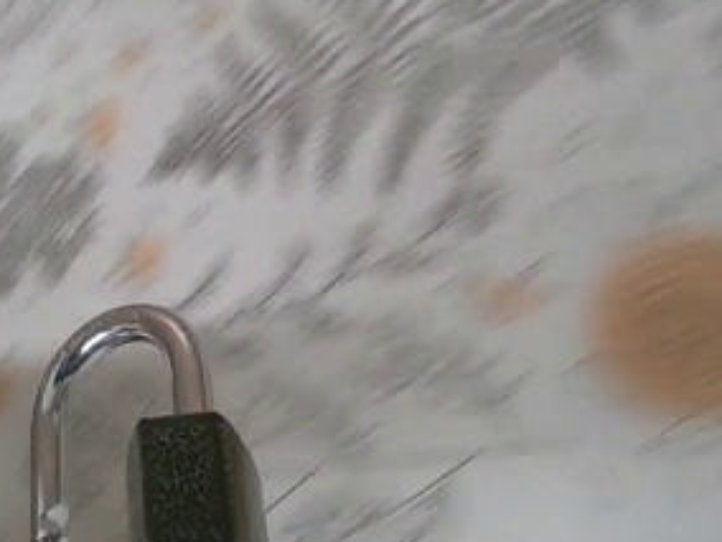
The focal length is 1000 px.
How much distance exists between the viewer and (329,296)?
27.6cm

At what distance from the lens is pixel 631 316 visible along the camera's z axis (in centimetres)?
25.0

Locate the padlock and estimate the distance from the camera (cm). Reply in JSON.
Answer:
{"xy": [199, 522], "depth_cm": 8.8}

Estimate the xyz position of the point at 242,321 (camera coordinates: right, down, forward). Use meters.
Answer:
(-0.034, 0.014, 0.282)

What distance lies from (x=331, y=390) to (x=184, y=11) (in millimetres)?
152

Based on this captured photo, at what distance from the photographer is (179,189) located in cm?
30.8

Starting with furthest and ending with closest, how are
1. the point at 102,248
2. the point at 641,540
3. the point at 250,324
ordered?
1. the point at 102,248
2. the point at 250,324
3. the point at 641,540

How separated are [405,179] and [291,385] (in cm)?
6.6

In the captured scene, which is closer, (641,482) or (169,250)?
(641,482)

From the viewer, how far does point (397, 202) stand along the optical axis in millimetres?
282

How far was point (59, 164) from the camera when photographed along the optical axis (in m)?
0.329

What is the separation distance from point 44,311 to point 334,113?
0.110 meters

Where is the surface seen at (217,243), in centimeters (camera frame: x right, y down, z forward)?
(-4.3, -0.8, 29.5)

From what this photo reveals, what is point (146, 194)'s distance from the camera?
311 mm

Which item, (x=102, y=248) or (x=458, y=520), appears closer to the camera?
(x=458, y=520)

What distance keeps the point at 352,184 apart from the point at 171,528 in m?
0.208

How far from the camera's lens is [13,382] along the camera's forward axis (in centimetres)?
29.8

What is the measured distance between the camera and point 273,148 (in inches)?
11.93
